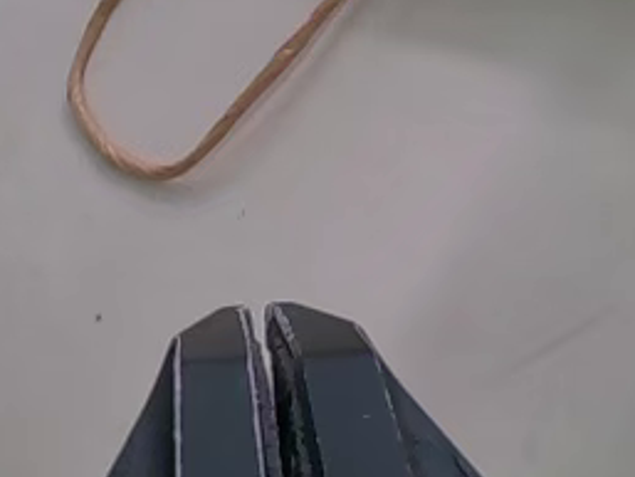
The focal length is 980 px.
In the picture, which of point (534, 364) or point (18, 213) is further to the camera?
point (18, 213)

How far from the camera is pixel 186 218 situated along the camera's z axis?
0.218 metres

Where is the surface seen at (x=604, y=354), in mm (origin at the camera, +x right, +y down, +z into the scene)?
(44, 18, 161)

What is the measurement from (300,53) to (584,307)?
3.57 inches

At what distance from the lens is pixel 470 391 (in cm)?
16.9

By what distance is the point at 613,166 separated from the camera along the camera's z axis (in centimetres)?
17.4

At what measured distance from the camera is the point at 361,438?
7.4cm

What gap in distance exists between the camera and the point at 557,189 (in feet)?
0.583

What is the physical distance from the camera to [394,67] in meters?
0.208

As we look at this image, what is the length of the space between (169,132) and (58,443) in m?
0.077

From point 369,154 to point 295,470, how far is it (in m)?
0.132

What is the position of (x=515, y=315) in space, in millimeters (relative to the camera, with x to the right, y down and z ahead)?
(33, 13, 171)

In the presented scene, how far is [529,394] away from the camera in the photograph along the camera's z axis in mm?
164

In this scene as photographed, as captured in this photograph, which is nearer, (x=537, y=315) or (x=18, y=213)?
(x=537, y=315)

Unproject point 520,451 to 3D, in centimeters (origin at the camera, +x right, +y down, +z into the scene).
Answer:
(3.2, 3.4, 16.1)

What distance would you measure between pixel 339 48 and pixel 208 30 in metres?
0.041

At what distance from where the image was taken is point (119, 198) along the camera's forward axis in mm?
232

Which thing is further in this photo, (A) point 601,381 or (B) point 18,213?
(B) point 18,213

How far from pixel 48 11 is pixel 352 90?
11.8cm

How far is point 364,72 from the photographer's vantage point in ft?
0.692
